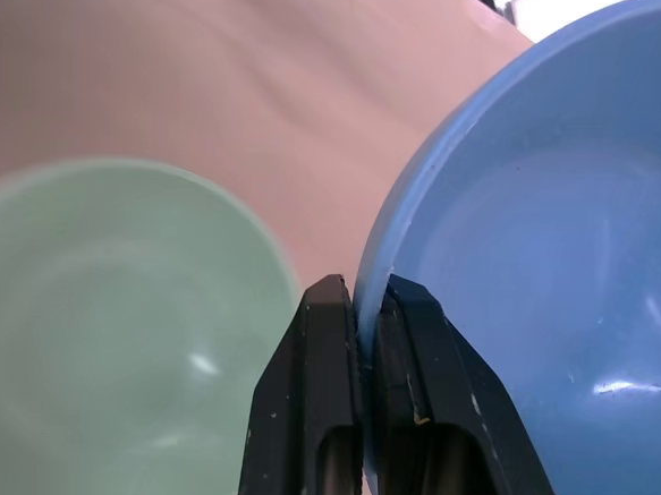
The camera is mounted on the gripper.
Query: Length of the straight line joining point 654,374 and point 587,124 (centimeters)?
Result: About 8.1 cm
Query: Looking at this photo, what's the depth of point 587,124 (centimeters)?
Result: About 11.3 cm
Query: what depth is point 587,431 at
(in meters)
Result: About 0.133 m
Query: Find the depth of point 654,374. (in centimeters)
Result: About 13.8 cm
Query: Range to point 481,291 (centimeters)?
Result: About 12.2 cm
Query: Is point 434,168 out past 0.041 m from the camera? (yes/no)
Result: Yes
